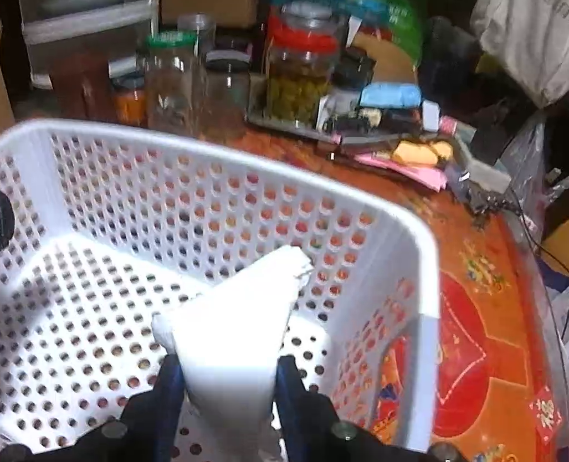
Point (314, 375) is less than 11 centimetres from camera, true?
No
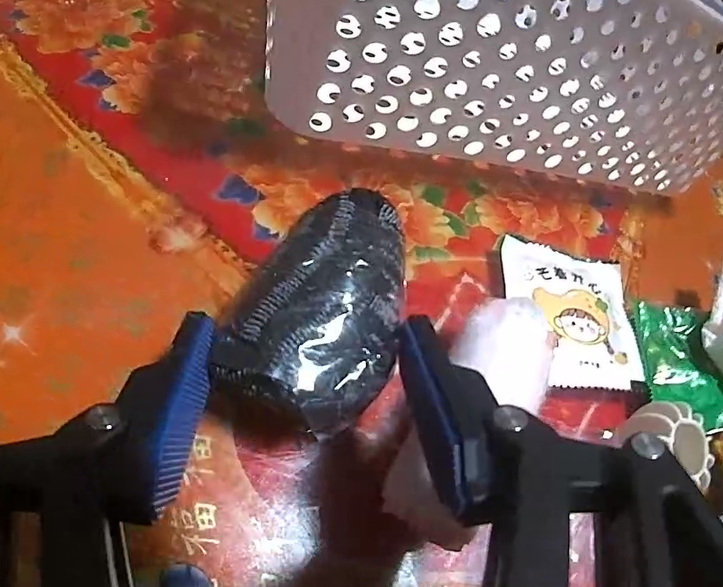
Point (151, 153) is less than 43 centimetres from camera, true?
Yes
